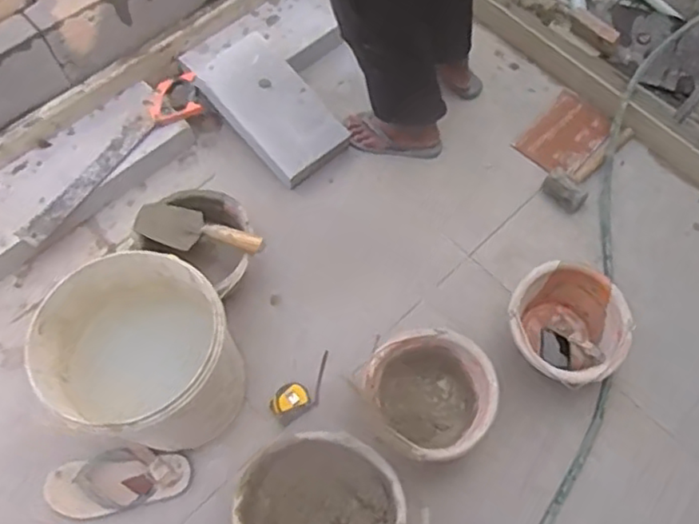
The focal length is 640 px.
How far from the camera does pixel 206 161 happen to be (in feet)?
5.334

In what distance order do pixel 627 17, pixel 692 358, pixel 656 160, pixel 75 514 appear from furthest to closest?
1. pixel 627 17
2. pixel 656 160
3. pixel 692 358
4. pixel 75 514

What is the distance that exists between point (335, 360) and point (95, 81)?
33.96 inches

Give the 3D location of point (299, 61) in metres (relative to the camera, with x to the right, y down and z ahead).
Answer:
(-0.128, -0.529, 1.694)

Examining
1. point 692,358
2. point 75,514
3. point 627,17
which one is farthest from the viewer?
point 627,17

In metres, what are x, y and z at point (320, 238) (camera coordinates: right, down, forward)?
(-0.065, -0.056, 1.513)

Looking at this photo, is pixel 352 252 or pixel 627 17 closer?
pixel 352 252

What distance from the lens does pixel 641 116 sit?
1543 millimetres

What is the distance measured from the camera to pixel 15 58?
4.557ft

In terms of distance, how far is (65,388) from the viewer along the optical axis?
1180 mm

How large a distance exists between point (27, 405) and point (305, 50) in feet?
3.462

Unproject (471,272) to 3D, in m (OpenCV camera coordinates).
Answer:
(0.287, 0.025, 1.468)

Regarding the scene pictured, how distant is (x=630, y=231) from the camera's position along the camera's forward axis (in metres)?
1.542

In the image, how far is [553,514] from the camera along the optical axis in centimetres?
123.8

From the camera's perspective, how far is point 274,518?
114.7 cm

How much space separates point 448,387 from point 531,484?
0.253 meters

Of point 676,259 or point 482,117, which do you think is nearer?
point 676,259

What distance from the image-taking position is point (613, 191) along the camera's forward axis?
1567 millimetres

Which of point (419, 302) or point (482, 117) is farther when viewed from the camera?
point (482, 117)

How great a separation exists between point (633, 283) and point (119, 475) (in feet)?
3.950

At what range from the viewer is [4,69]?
1.390 metres

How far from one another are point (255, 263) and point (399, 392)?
0.454m

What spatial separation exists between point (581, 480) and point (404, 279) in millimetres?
569
